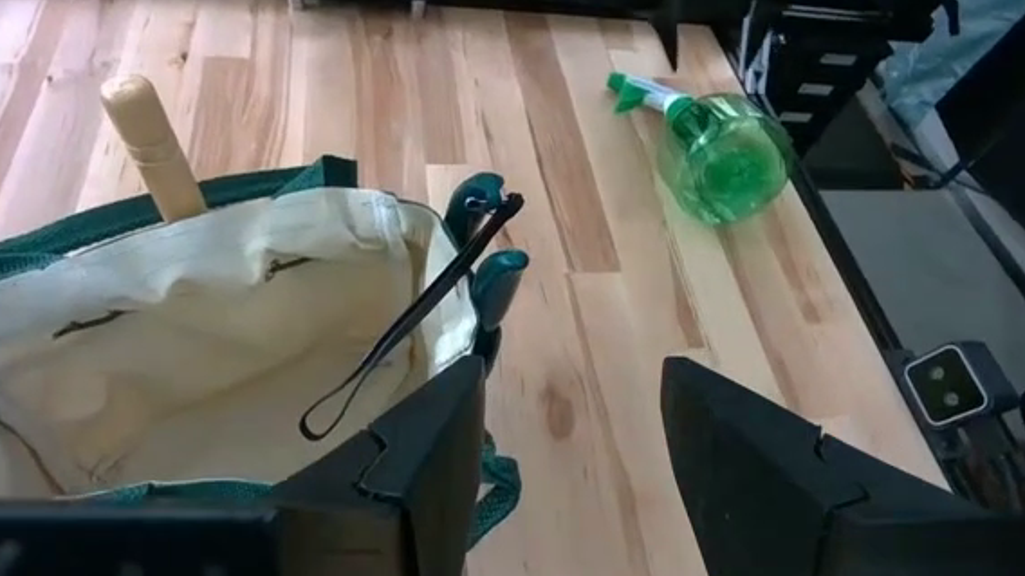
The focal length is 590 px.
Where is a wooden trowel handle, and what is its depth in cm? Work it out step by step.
Location: (152, 141)
Edge pixels: (119, 76), (183, 217)
Apparent size = √((183 − 119)² + (217 − 76)²) = 155 px
Physical size ≈ 5.6 cm
Depth = focal length × physical size / apparent size = 590 × 5.6 / 155 = 21.3 cm
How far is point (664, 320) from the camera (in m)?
0.409
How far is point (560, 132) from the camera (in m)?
0.492
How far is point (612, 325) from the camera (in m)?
0.398
